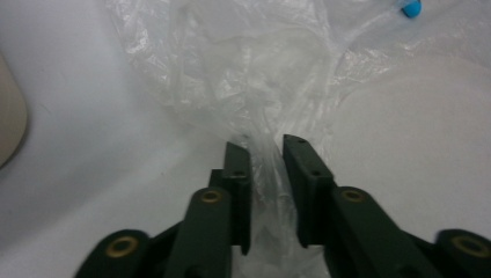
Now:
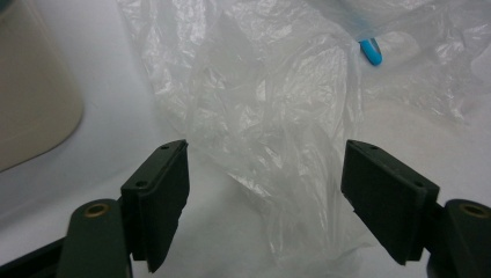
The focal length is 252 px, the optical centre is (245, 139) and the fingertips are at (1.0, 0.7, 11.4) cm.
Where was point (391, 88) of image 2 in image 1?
[438, 39]
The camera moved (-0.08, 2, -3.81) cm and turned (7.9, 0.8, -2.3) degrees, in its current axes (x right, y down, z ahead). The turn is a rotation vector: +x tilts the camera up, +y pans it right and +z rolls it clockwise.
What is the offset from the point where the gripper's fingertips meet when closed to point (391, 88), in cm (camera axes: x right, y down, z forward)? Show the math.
Same point in image 1: (438, 39)
Lens distortion: small
With the camera's turn undone = (438, 39) rotated by (-7.9, -0.8, 2.3) degrees = (428, 85)
Disparity in x = 428 − 391 = 37 px
Pixels from centre = 428 − 245 = 183 px
Depth = (focal length × move right − pixels from centre × move ahead) ÷ disparity = (252 × (-0.08) − 183 × (-3.81)) ÷ 37 = (-20.16 − (-697.23)) ÷ 37 = 677.07 ÷ 37 = 18.3 cm
Right of the camera = (x − centre x) × depth ÷ focal length = (391 − 245) × 18.3 ÷ 252 = 10.6 cm
Down from the camera = (y − centre y) × depth ÷ focal length = (88 − 139) × 18.3 ÷ 252 = -3.7 cm
From the fingertips = (right, down, depth) − fingertips = (10.6, -3.7, 18.3) − (1.0, 0.7, 11.4) = (9.6, -4.4, 6.9) cm
Between the fingers? no
